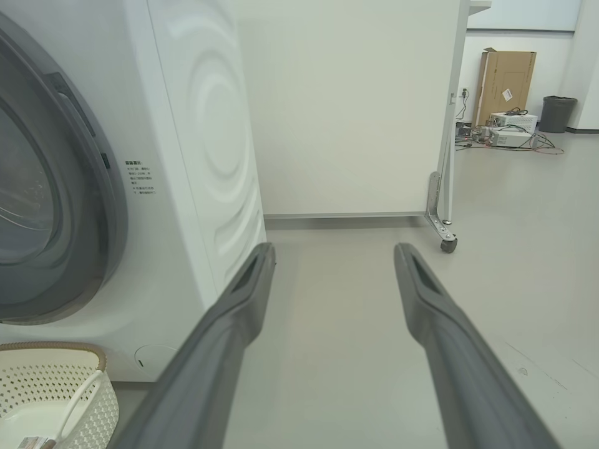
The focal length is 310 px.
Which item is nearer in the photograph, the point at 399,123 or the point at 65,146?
the point at 65,146

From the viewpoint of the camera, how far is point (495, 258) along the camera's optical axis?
956 millimetres

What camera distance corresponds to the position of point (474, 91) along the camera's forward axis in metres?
2.998

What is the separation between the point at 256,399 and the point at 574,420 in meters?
0.600

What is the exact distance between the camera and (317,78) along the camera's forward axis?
963 mm

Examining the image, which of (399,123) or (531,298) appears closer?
(531,298)

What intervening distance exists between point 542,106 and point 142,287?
3.872 m

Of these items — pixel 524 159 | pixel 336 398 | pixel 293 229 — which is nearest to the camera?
pixel 336 398

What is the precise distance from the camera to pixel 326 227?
4.121 ft

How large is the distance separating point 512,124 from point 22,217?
3375mm

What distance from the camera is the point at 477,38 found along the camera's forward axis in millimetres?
2920

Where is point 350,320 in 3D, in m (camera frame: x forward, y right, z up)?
(0.761, 0.133, -0.249)

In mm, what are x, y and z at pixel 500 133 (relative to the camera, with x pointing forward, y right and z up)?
(2502, 1713, 784)

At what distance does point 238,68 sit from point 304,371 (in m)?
0.714

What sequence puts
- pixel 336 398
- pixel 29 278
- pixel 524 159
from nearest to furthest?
pixel 29 278 < pixel 336 398 < pixel 524 159

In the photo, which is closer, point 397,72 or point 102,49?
point 102,49

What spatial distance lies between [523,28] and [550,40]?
0.297 metres

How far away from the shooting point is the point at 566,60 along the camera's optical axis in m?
2.888

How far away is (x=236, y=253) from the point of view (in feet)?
2.204

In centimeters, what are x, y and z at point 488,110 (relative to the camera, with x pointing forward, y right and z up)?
(297.8, 189.7, 115.6)

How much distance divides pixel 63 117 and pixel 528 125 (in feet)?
11.200

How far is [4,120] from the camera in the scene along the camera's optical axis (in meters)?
0.406

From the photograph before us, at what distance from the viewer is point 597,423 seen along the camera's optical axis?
45.8 centimetres
